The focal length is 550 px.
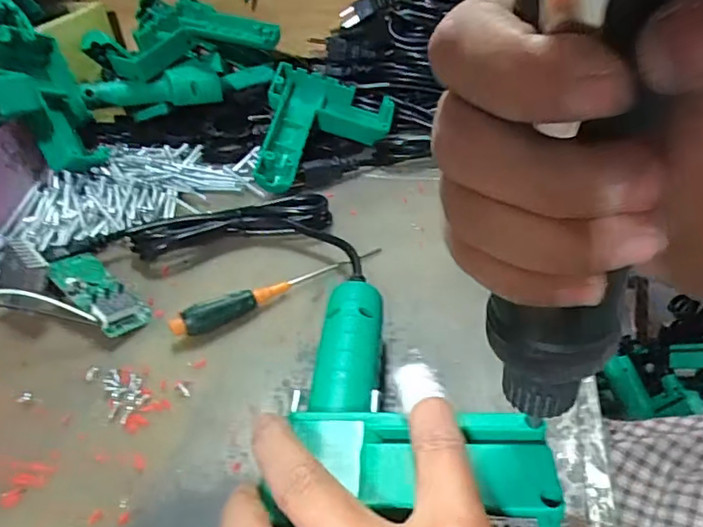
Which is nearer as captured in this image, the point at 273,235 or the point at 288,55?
the point at 273,235

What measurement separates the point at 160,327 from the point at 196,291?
0.040m

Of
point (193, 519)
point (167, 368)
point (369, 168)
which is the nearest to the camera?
point (193, 519)

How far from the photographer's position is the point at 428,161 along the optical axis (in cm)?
51.0

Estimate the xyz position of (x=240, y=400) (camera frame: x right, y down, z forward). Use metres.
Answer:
(-0.060, 0.074, 0.304)

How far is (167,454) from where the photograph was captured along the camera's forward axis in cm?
28.3

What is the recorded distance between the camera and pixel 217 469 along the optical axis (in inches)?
10.67

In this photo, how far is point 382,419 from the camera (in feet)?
0.739

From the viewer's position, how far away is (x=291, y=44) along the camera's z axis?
0.663m

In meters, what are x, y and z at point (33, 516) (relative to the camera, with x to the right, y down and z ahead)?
(-0.146, 0.117, 0.265)

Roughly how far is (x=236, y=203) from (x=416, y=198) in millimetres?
163

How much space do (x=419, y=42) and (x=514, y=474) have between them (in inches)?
18.40

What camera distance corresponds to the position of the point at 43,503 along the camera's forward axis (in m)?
0.270

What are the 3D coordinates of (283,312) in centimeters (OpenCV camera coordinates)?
(-4.4, 3.2, 36.5)

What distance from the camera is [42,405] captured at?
0.320 meters

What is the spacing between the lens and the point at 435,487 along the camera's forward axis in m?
0.175

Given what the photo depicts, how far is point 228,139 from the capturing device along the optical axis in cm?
58.4

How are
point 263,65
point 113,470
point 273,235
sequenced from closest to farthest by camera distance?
point 113,470, point 273,235, point 263,65

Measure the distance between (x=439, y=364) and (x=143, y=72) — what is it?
451 mm

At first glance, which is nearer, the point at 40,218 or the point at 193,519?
the point at 193,519

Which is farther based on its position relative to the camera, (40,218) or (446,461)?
(40,218)

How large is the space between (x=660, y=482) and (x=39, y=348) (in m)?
0.428

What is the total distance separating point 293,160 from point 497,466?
35.2 cm
